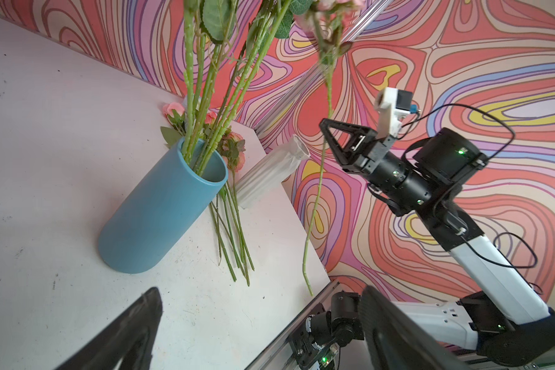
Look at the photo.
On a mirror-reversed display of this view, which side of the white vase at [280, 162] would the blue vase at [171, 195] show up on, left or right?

right

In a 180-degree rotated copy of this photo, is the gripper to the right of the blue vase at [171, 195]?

no

